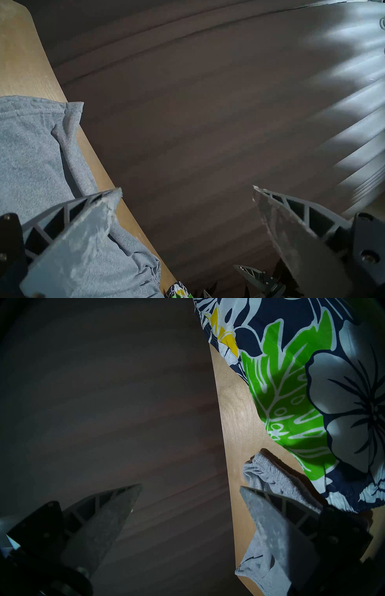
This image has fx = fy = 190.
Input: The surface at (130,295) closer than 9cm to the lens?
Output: no
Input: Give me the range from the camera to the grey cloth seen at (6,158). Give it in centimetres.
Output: ~14.6cm
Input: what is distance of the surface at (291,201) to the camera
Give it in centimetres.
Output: ~8.6cm
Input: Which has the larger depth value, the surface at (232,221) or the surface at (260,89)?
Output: the surface at (232,221)
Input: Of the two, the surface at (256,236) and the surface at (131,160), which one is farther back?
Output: the surface at (256,236)
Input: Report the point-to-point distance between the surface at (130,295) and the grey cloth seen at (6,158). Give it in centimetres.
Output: ~21.6cm
